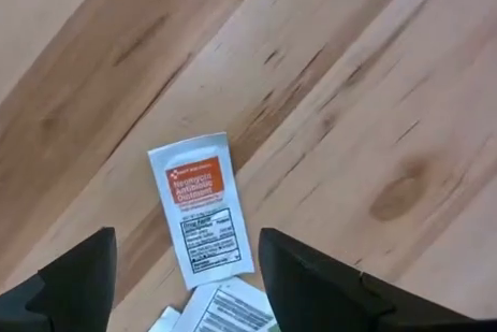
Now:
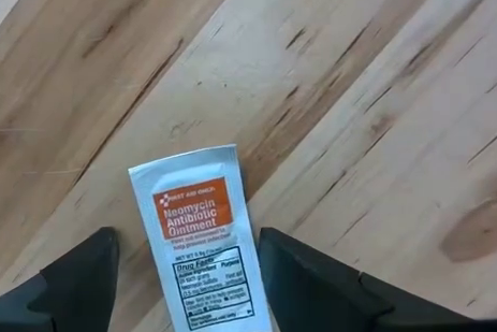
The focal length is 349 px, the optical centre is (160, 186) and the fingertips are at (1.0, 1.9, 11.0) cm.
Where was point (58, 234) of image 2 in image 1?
[92, 199]
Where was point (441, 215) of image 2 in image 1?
[370, 188]
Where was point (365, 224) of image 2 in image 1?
[318, 193]
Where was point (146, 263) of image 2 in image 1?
[163, 222]
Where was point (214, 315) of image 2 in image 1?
[211, 260]
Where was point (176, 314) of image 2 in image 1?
[183, 260]
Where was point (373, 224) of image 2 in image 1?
[323, 193]
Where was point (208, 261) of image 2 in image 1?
[206, 219]
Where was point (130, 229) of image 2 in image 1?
[148, 195]
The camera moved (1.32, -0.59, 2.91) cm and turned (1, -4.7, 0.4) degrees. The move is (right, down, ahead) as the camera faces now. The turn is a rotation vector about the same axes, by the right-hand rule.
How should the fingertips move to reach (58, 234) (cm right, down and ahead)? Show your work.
Same point in image 1: (92, 199)
Lens distortion: small
With the camera's turn undone = (92, 199) rotated by (-1, 4.7, -0.4) degrees = (121, 205)
Parallax in x = 121 - 58 = 63 px
Pixels from centre = 121 - 160 = -39 px
Depth = (focal length * move right - pixels from centre * move ahead) / parallax = (349 * 1.32 - (-39) * 2.91) / 63 = (460.68 - (-113.49)) / 63 = 574.17 / 63 = 9.1 cm
Right of the camera = (x - centre x) * depth / focal length = (58 - 160) * 9.1 / 349 = -2.7 cm
Down from the camera = (y - centre y) * depth / focal length = (234 - 186) * 9.1 / 349 = 1.3 cm
Offset = (right, down, depth) - fingertips = (-2.7, 1.3, 9.1) - (1.0, 1.9, 11.0) = (-3.7, -0.6, -1.9) cm
Between the fingers? maybe
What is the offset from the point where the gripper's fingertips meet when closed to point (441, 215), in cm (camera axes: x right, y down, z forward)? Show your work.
Same point in image 1: (370, 188)
Lens distortion: small
With the camera's turn undone = (370, 188) rotated by (-1, 4.7, -0.4) degrees = (411, 193)
Parallax in x = 411 - 441 = -30 px
Pixels from centre = 411 - 160 = 251 px
Depth = (focal length * move right - pixels from centre * move ahead) / parallax = (349 * 1.32 - 251 * 2.91) / (-30) = (460.68 - 730.41) / (-30) = -269.73 / (-30) = 9.0 cm
Right of the camera = (x - centre x) * depth / focal length = (441 - 160) * 9.0 / 349 = 7.2 cm
Down from the camera = (y - centre y) * depth / focal length = (215 - 186) * 9.0 / 349 = 0.7 cm
Offset = (right, down, depth) - fingertips = (7.2, 0.7, 9.0) - (1.0, 1.9, 11.0) = (6.2, -1.2, -2.0) cm
Between the fingers? no
